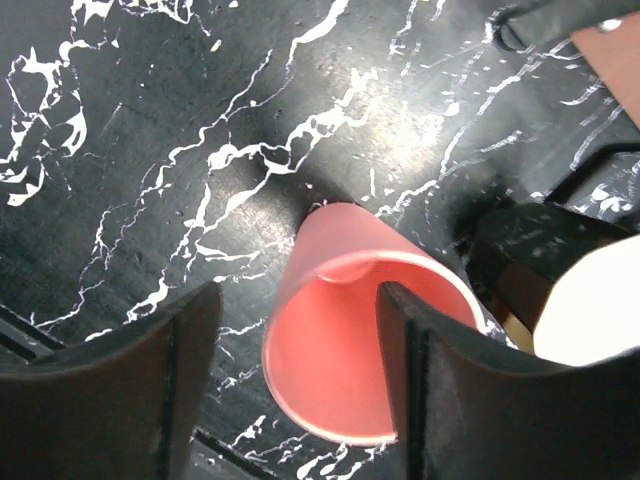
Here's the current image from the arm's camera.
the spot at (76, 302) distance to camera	27.5 cm
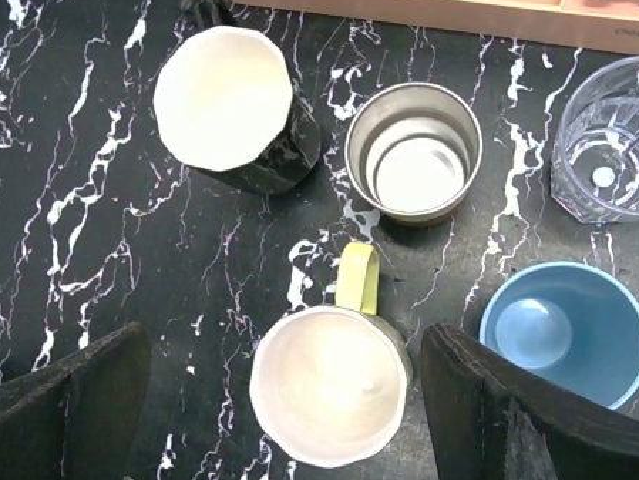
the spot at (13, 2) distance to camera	50.1 cm
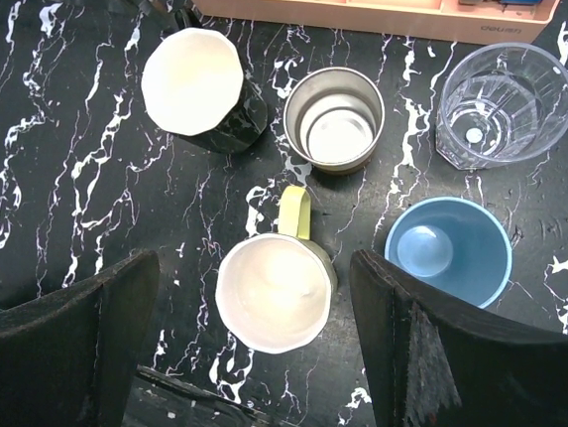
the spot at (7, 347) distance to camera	6.2 cm
